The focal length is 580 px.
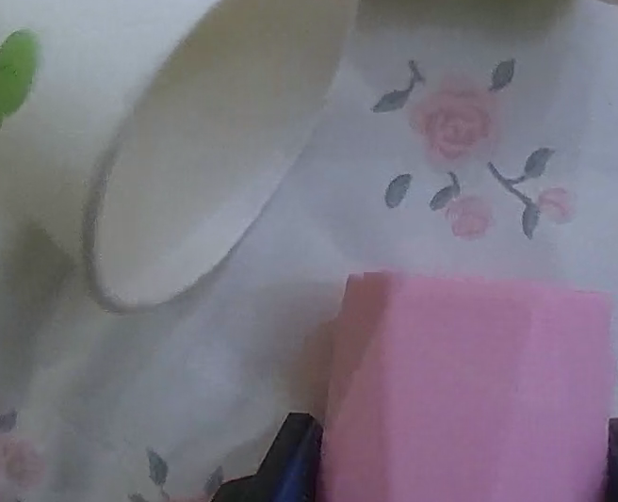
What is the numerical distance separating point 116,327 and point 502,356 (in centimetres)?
9.0

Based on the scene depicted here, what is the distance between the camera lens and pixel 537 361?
3.53 inches

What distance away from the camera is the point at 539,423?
0.286 ft

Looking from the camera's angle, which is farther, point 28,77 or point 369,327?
point 369,327

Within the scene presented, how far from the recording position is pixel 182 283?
117mm

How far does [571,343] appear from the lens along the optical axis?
9.3cm

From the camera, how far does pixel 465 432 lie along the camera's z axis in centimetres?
8.8

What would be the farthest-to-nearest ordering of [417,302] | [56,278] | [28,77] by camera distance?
[56,278] > [417,302] > [28,77]

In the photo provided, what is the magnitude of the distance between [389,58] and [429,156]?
27 millimetres

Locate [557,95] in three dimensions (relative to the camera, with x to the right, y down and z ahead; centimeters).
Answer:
(6.4, -4.2, 14.0)

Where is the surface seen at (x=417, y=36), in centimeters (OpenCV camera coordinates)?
(2.6, -5.5, 14.0)

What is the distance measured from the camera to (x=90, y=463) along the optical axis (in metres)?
0.134

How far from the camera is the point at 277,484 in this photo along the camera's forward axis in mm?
94

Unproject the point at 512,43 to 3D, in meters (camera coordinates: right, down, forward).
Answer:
(0.051, -0.056, 0.140)

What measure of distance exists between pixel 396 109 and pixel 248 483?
0.306 feet

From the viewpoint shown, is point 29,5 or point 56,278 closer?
point 29,5

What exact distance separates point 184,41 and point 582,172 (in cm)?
11.3

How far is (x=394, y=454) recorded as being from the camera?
9.0 centimetres

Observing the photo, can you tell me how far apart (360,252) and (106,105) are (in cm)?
8.1

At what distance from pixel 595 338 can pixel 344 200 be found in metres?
0.067

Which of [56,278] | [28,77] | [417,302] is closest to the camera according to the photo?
[28,77]

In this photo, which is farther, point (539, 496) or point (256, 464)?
point (256, 464)

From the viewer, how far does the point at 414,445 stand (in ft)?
0.294
